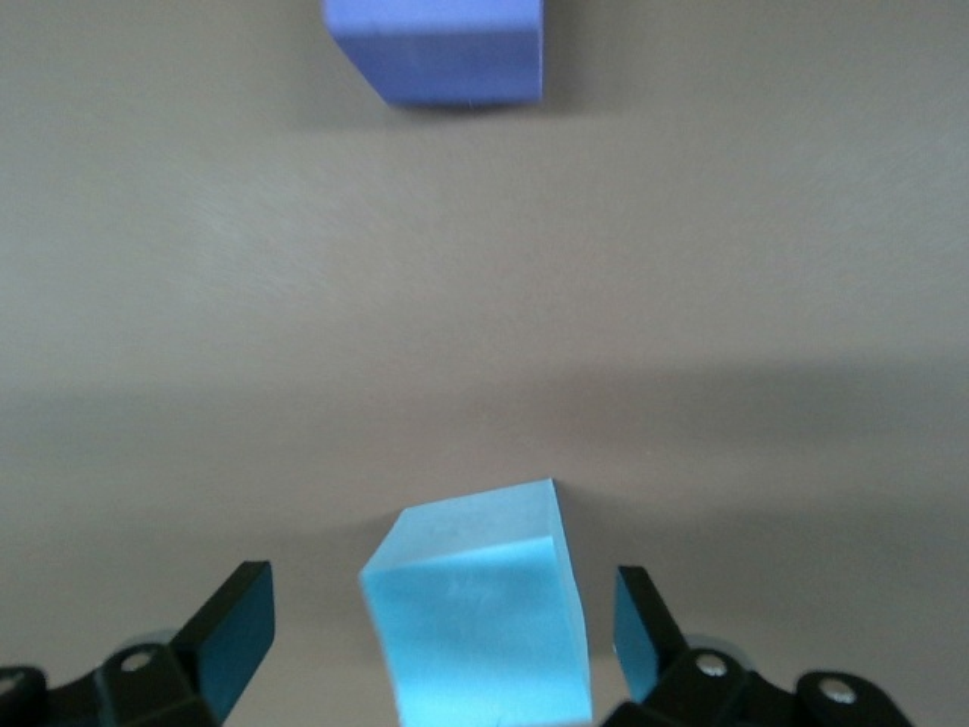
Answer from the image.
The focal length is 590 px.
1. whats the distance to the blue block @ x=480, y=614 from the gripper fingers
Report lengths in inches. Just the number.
0.6
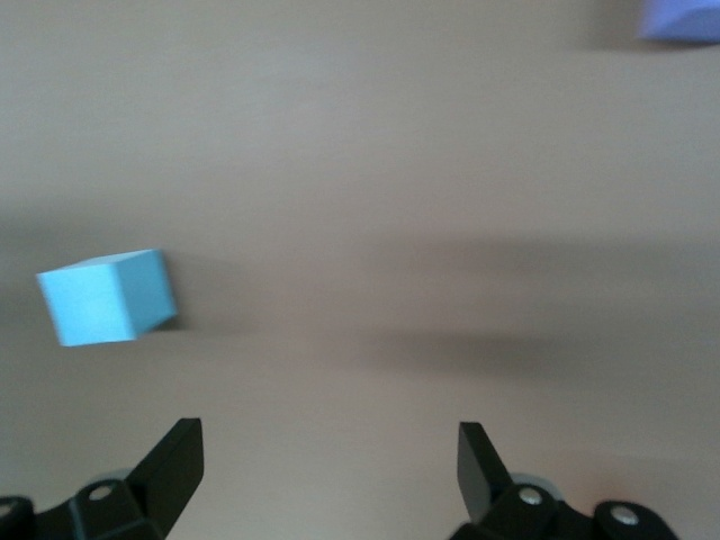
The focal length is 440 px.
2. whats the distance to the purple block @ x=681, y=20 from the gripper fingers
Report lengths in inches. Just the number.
12.1
